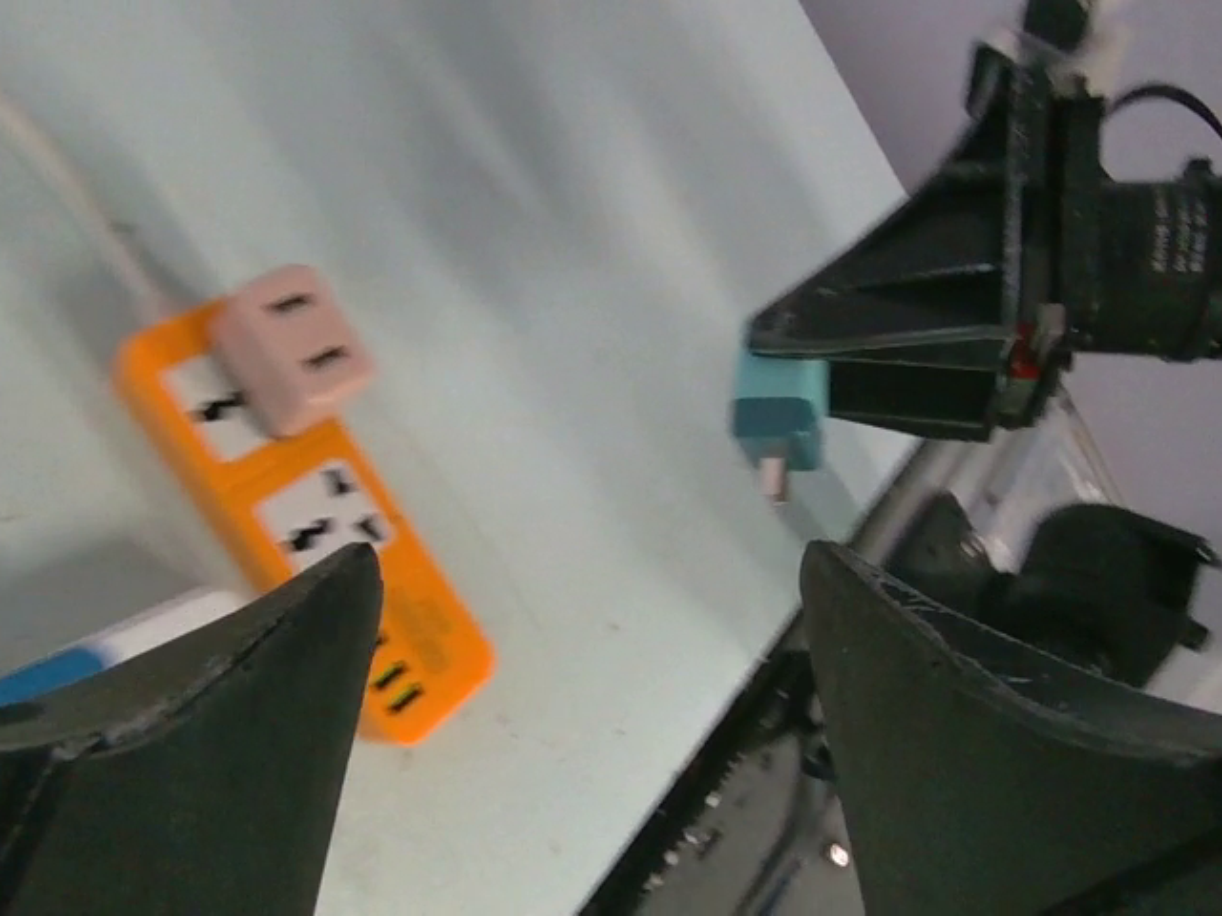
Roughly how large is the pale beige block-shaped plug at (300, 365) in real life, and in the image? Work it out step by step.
Actual span ~ 4.3 cm
Edge pixels: (249, 284), (332, 415)
Apparent span = sqrt((332 - 249)**2 + (415 - 284)**2) = 155 px
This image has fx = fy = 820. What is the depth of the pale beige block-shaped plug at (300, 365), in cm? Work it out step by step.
Distance from the camera = focal length * actual span / apparent span = 820 * 4.3 / 155 = 22.7 cm
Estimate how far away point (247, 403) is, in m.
0.26
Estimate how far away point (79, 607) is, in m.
0.25
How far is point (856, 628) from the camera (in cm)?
11.5
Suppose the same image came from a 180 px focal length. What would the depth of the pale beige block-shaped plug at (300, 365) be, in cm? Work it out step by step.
Distance from the camera = focal length * actual span / apparent span = 180 * 4.3 / 155 = 5.0 cm
